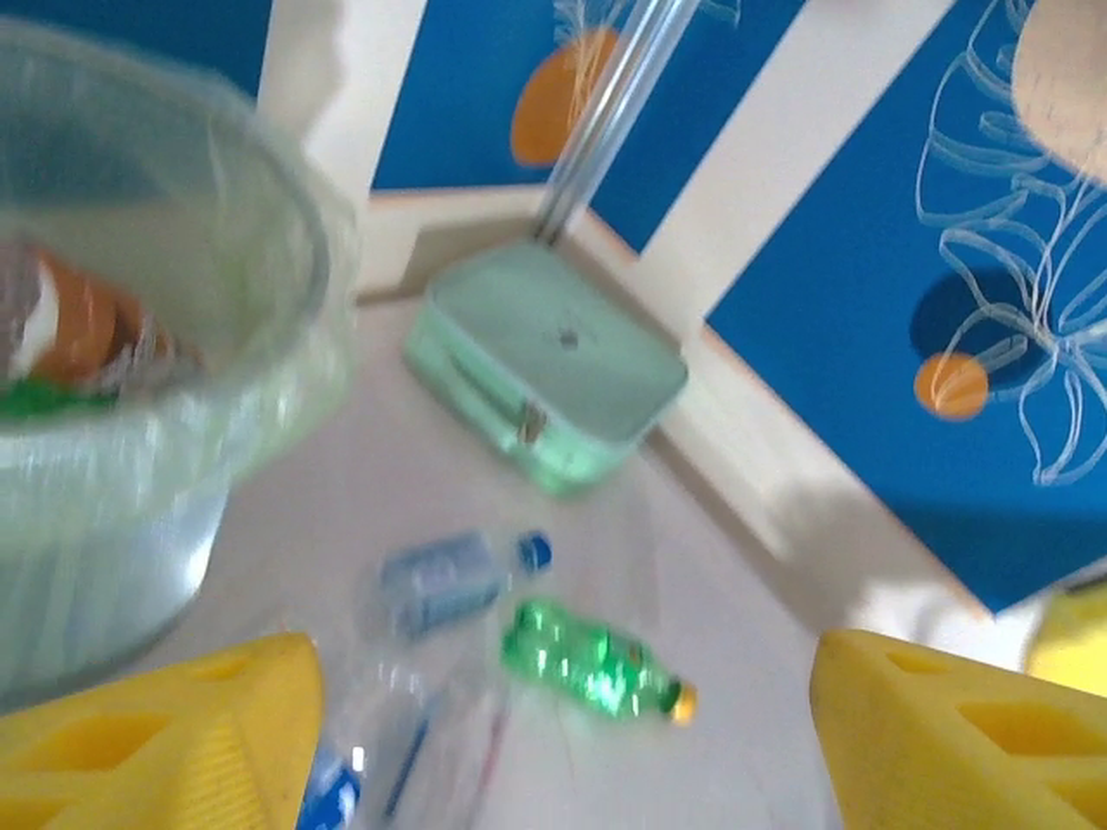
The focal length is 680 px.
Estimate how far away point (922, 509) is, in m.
0.67
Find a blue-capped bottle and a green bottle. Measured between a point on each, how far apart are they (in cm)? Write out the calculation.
Blue-capped bottle: at (436, 583), depth ≈ 49.1 cm
Green bottle: at (559, 649), depth ≈ 51.3 cm
Offset in the image plane ≈ 10.5 cm
Depth offset = 51.3 − 49.1 = 2.2 cm
Distance = √(offset in the image plane² + depth offset²) = √(10.5² + 2.2²) = 10.7 cm
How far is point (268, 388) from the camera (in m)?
0.27
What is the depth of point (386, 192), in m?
0.67
